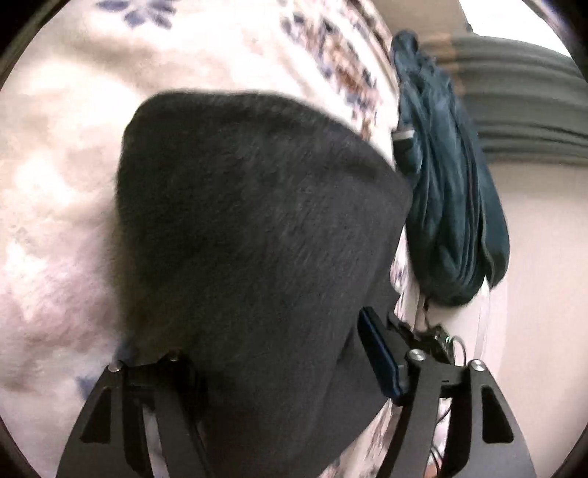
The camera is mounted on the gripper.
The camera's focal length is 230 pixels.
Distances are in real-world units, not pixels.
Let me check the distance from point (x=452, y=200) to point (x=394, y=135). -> 185 millimetres.
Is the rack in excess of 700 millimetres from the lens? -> Rack not visible.
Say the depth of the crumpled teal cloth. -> 369 millimetres.
